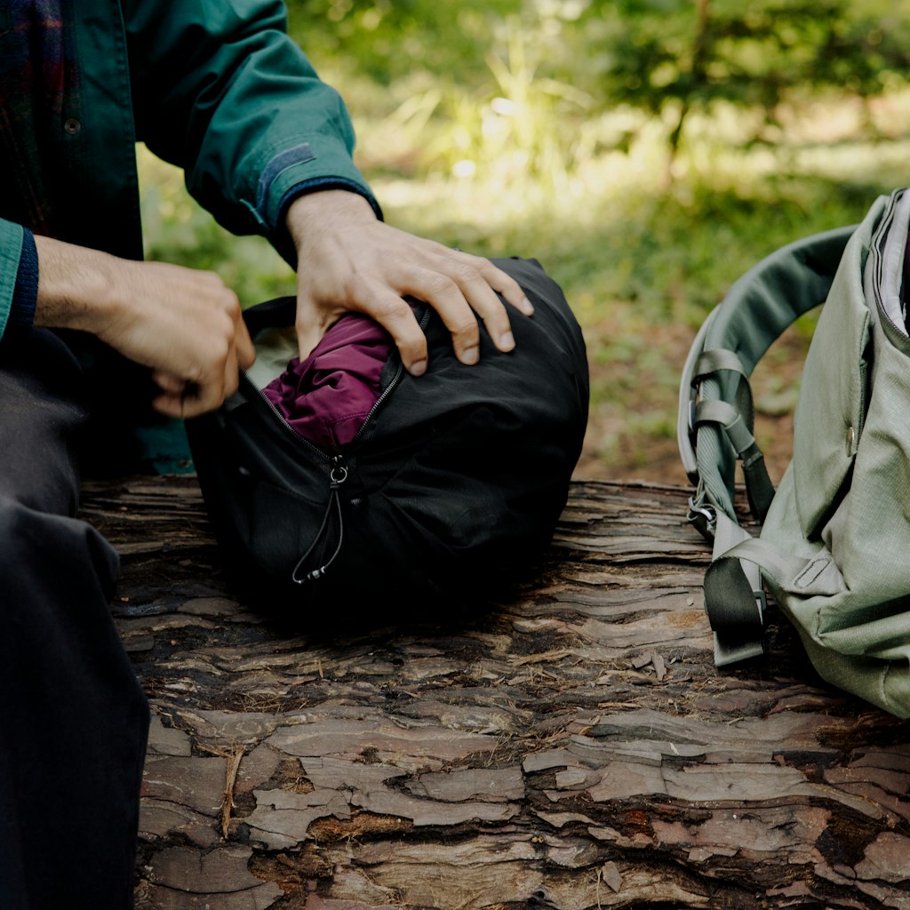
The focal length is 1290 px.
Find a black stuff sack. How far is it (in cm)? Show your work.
Pixel: (395, 456)
Edge pixels: (210, 514), (586, 399)
Size in the image = sqrt((586 - 210)^2 + (514 - 399)^2) = 393 px
True size ≈ 27.1 cm
Depth = focal length * true size / size in the image = 1290 * 27.1 / 393 = 89.0 cm
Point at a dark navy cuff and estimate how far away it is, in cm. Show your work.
Pixel: (301, 190)
Edge pixels: (272, 237), (353, 181)
Size in the image = sqrt((353 - 272)^2 + (237 - 181)^2) = 98 px
True size ≈ 7.8 cm
Depth = focal length * true size / size in the image = 1290 * 7.8 / 98 = 102.7 cm
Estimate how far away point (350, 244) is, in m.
0.95
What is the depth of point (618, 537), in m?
1.05
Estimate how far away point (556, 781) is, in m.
0.84
